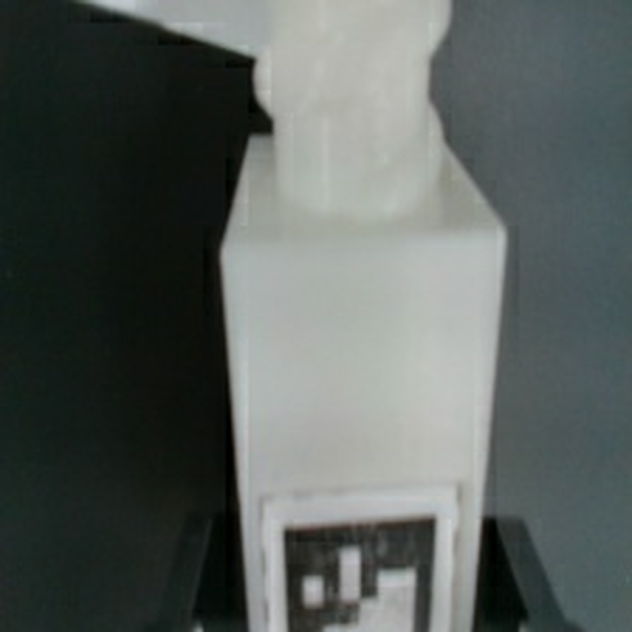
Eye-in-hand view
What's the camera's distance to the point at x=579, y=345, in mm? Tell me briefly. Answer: From the lens, the point at x=579, y=345 is about 108 mm away.
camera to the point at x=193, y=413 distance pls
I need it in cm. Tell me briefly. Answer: The point at x=193, y=413 sits 9.4 cm from the camera.
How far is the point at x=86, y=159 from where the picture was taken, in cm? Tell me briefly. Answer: From the lens, the point at x=86, y=159 is about 8.1 cm away.
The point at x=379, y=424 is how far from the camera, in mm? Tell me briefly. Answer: The camera is separated from the point at x=379, y=424 by 52 mm.
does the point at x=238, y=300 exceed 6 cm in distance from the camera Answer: no
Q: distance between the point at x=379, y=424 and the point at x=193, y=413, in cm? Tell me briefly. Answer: As the crow flies, the point at x=379, y=424 to the point at x=193, y=413 is 5.4 cm.
